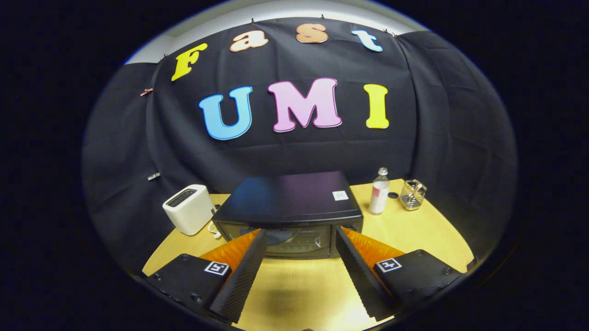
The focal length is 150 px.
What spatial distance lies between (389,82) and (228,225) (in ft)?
3.688

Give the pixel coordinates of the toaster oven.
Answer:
(287,197)

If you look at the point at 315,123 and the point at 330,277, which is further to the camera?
the point at 315,123

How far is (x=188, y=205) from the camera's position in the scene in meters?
0.423

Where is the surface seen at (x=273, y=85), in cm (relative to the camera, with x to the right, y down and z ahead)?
(-13.1, -50.8, 64.7)

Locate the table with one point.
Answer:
(428, 239)

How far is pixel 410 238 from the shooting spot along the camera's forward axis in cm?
33.7

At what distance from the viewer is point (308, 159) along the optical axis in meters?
0.821

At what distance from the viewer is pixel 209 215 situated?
52.4cm

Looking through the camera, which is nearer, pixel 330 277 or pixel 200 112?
pixel 330 277

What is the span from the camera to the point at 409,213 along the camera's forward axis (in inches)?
17.87

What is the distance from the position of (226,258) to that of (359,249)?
0.101 m

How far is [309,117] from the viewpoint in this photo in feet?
2.406

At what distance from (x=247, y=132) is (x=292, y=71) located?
1.474ft

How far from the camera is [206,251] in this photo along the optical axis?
0.370 metres

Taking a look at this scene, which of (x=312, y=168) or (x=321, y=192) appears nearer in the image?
(x=321, y=192)

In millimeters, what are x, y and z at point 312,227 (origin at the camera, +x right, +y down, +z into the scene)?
(25, 124, 270)

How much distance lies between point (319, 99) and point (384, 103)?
0.408 meters

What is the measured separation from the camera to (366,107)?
0.724 meters
